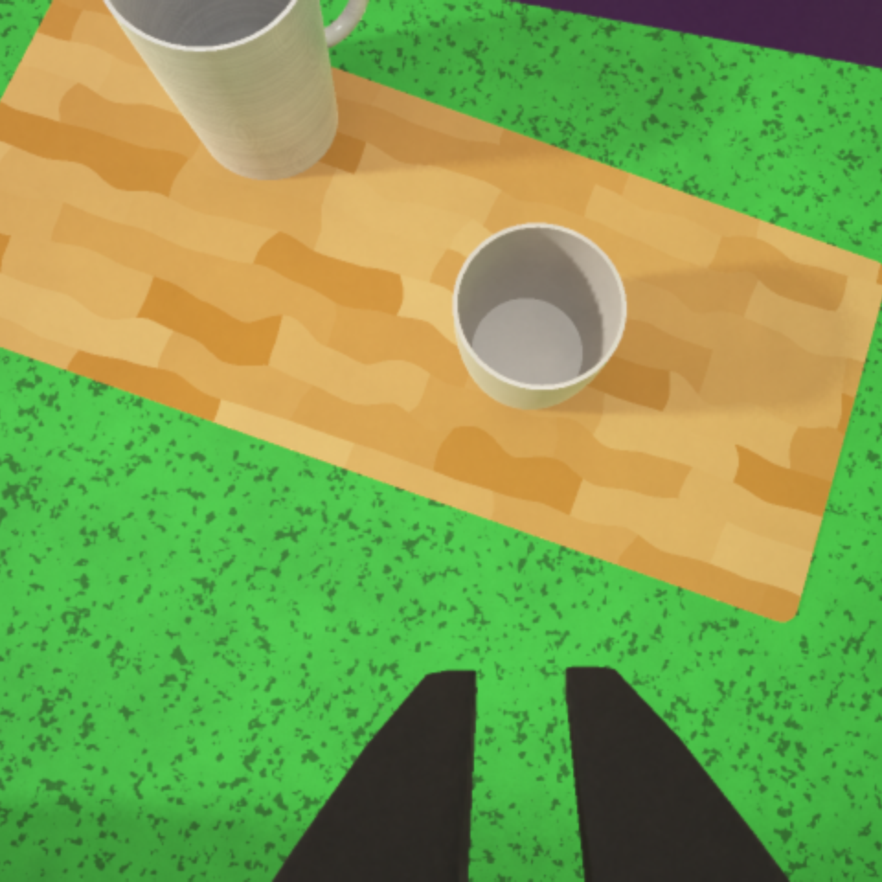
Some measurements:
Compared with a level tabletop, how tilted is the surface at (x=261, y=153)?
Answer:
Approximately 87°.
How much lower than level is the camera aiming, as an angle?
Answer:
Approximately 80°.
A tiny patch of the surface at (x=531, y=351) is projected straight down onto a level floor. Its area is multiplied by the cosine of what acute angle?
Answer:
Approximately 0°.
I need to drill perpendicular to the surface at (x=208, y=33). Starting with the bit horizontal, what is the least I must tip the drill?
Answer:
Approximately 3°.
